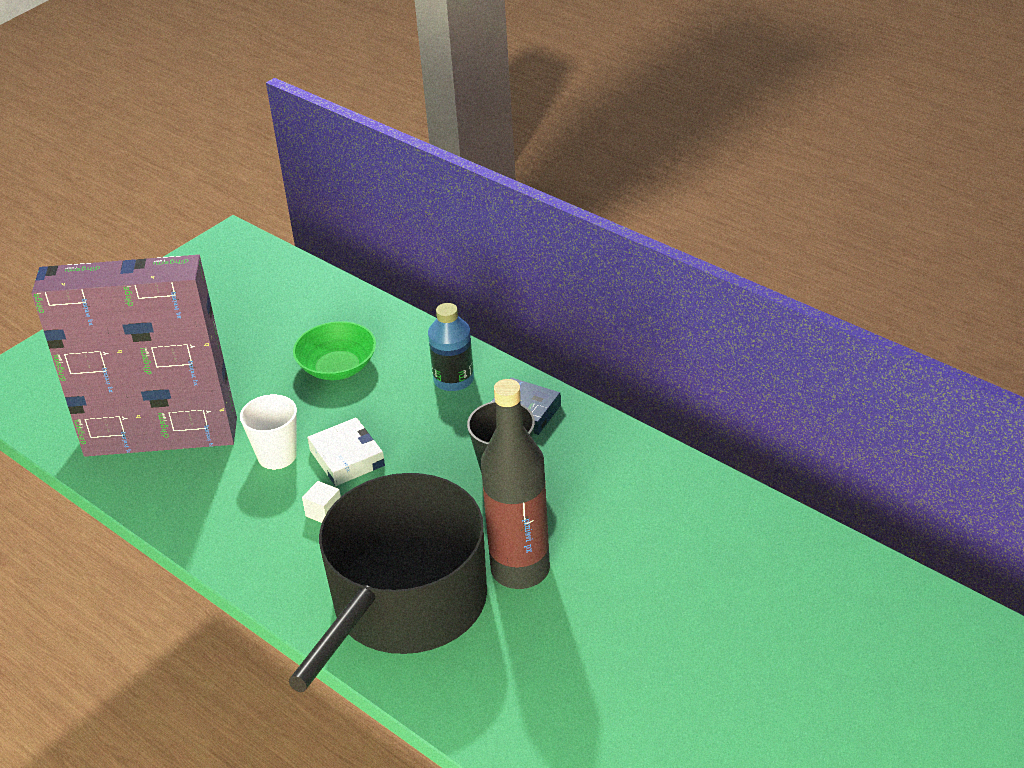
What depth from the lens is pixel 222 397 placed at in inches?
82.74

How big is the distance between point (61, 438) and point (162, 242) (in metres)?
1.664

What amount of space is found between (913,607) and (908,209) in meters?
2.034

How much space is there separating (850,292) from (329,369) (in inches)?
63.20

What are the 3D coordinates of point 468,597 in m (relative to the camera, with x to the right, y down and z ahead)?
(-0.052, 0.257, 1.844)

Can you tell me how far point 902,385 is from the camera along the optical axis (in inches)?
76.97

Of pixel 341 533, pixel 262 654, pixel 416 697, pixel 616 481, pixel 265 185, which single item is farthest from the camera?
pixel 265 185

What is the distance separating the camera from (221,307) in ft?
7.902

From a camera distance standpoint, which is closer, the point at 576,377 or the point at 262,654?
the point at 576,377

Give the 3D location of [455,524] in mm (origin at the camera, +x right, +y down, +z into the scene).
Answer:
(-72, 179, 1952)

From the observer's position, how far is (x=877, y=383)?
198.3 centimetres

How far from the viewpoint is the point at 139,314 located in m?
2.002

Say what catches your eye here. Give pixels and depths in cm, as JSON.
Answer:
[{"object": "cup", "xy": [271, 429], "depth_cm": 214.0}, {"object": "bottle", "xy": [450, 349], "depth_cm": 217.3}]

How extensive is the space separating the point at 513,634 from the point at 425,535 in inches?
7.91

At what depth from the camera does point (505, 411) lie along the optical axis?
176.2 centimetres

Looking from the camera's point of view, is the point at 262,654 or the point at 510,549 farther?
the point at 262,654

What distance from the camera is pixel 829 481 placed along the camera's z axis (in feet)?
7.036

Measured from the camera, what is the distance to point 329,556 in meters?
1.895
